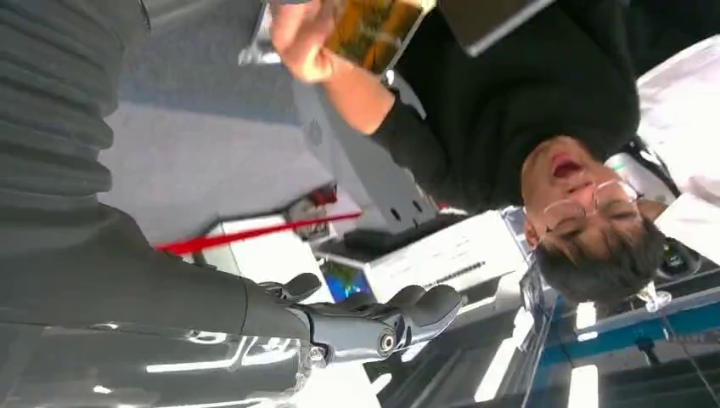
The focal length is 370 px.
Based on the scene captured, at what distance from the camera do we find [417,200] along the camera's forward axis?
4.061 feet

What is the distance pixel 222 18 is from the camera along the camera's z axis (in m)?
1.375
